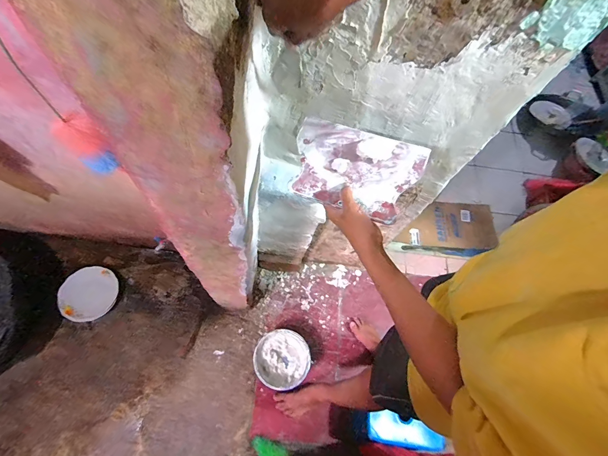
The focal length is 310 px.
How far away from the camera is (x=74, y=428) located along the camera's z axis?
3.721 ft

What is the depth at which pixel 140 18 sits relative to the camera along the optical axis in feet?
0.70

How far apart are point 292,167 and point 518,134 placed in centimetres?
210.2

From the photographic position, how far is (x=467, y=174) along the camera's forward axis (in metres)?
1.87

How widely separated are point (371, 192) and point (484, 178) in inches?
68.99

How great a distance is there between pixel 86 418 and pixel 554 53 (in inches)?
65.48

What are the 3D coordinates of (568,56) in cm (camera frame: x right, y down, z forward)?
(39.2, -25.4, 46.2)

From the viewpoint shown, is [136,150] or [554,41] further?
[554,41]

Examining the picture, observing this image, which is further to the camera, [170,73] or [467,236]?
[467,236]

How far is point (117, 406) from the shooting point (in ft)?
3.77

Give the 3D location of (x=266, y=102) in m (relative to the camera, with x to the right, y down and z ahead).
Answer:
(-0.068, -0.225, 0.560)

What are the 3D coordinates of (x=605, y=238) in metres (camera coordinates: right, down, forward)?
(0.231, 0.008, 0.239)

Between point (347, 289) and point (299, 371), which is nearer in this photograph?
point (299, 371)

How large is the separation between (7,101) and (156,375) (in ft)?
3.28

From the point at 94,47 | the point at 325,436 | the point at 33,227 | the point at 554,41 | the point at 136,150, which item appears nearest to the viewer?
the point at 94,47

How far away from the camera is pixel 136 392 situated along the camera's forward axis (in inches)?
45.89

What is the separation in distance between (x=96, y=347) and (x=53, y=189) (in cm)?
68.0

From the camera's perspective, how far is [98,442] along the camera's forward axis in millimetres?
1109

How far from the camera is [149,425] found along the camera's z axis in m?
1.12

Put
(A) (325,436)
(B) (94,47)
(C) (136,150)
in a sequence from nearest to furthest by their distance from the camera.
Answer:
1. (B) (94,47)
2. (C) (136,150)
3. (A) (325,436)

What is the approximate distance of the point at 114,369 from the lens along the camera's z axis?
122.8 centimetres

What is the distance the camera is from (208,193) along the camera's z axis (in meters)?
0.42

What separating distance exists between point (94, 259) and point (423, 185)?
4.392ft
